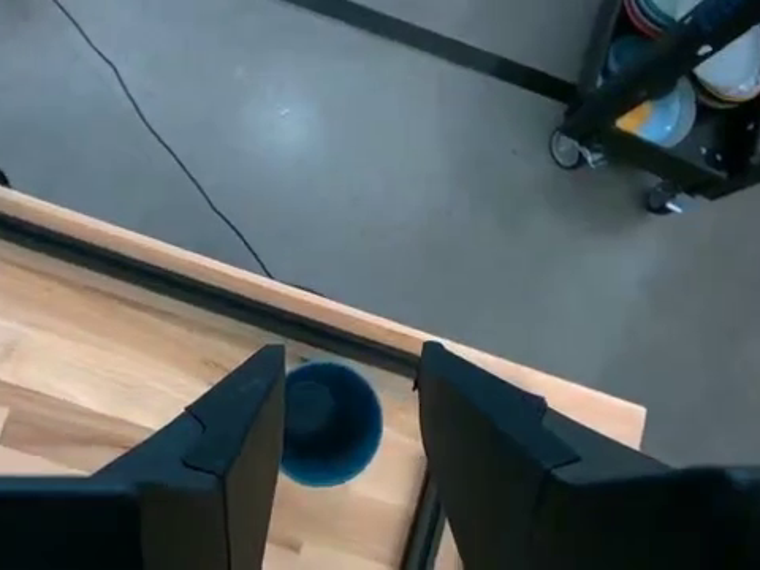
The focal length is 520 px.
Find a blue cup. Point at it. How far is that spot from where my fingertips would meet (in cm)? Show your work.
Where the fingertips would meet: pixel (366, 372), depth ≈ 10.9 cm
Blue cup: pixel (331, 404), depth ≈ 40.5 cm
Ahead = object depth - fingertip depth = 40.5 - 10.9 = 29.6 cm
Right of the fingertips ≈ 0.1 cm
Down from the fingertips ≈ 7.5 cm
Straight-line distance = √(ahead² + right² + down²) = √(29.6² + 0.1² + 7.5²) = 30.5 cm
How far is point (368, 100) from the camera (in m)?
1.456
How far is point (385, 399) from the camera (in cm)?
44.5
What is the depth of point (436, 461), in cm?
9.4
